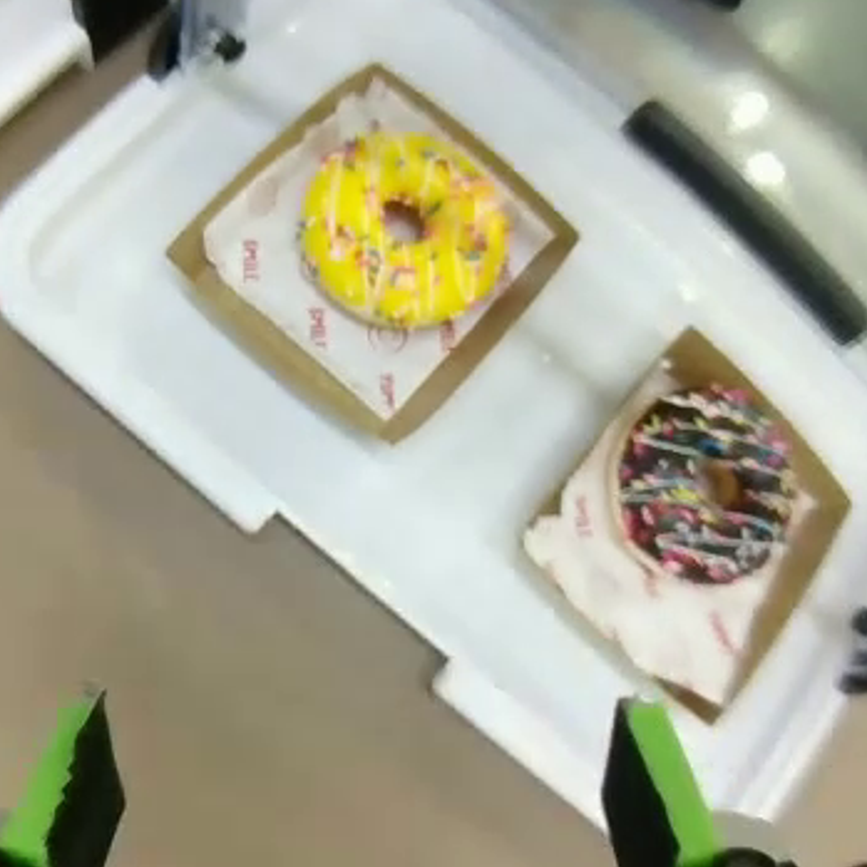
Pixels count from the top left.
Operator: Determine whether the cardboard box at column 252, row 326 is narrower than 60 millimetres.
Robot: no
